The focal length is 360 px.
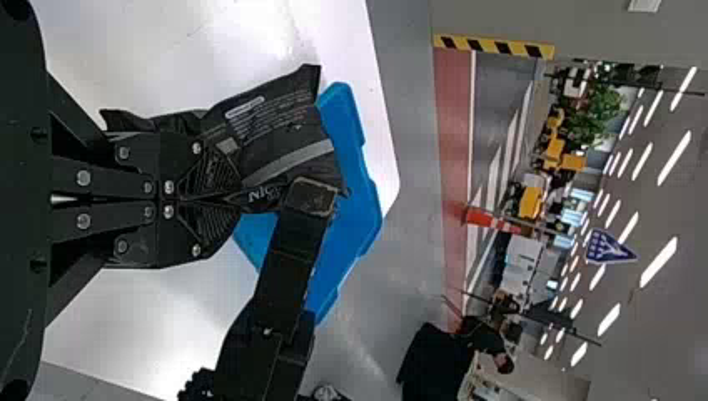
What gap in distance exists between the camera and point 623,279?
19.055 ft

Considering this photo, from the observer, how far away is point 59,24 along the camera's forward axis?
0.27 metres

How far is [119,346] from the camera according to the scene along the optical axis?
37.1 cm

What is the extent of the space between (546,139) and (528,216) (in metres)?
2.90

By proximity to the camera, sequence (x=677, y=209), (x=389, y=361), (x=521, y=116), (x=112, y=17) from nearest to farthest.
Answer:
1. (x=112, y=17)
2. (x=389, y=361)
3. (x=677, y=209)
4. (x=521, y=116)

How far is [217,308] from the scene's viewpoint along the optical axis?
47.4cm

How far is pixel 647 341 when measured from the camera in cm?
483.3

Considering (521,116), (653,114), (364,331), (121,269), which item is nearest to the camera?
(121,269)

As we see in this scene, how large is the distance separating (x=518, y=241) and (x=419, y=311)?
13.080 ft

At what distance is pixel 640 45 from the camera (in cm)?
194.1

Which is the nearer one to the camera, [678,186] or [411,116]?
[411,116]

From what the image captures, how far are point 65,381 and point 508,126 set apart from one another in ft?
19.62

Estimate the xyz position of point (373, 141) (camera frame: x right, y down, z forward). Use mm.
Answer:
(37, -113, 704)

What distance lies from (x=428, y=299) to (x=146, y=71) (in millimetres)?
4611

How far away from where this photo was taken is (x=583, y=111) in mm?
9703

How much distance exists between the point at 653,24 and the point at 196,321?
2464mm

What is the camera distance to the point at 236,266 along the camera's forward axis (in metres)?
0.48

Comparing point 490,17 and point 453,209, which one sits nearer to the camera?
point 490,17

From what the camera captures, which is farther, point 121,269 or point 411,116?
point 411,116

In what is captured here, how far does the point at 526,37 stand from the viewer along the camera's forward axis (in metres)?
2.21

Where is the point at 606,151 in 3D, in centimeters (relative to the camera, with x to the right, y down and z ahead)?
(674.9, -128.3, 957.2)

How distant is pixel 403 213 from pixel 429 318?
247.6 cm

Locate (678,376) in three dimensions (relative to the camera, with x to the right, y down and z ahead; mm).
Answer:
(3629, 1990, 4019)
